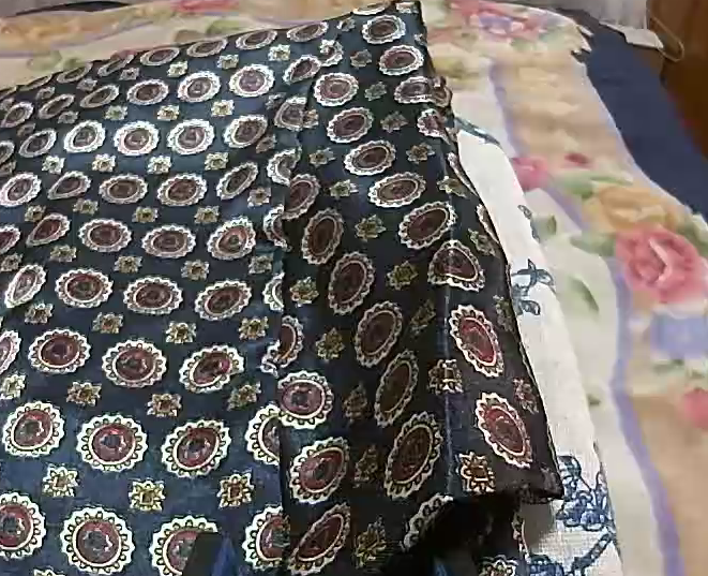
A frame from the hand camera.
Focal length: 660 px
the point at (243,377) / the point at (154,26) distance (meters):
1.172
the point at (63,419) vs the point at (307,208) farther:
point at (307,208)
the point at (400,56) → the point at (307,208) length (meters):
0.068
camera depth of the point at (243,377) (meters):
0.143
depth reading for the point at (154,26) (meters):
1.137
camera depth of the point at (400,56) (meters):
0.204
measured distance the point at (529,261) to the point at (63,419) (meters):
0.135
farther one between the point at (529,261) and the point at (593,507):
point at (529,261)
